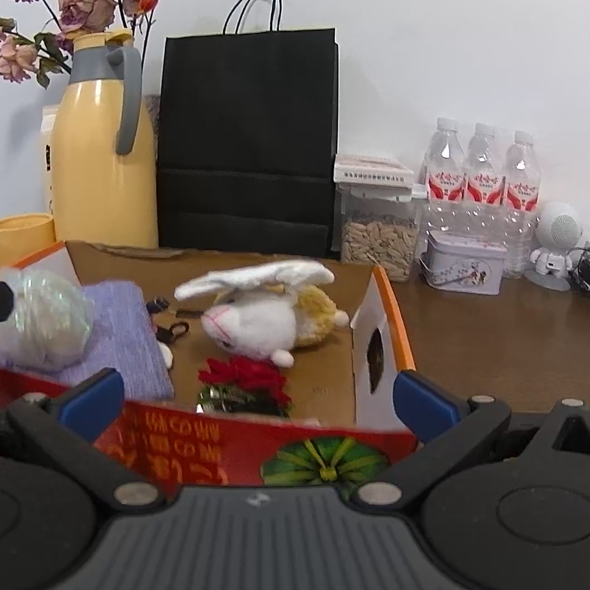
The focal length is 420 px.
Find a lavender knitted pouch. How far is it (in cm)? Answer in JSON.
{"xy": [121, 341], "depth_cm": 27.1}
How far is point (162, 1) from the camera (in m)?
0.595
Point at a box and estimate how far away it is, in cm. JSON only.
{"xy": [458, 263], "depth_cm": 49.2}
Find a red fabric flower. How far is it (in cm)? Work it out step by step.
Pixel: (241, 372)
Edge pixels: (208, 364), (283, 386)
Apparent size = √((283 − 208)² + (386 − 364)²) = 78 px
Actual size ≈ 5.1 cm
Distance = focal length × actual size ÷ apparent size = 420 × 5.1 ÷ 78 = 27.5 cm
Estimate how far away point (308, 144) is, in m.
0.514
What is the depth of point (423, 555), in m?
0.041
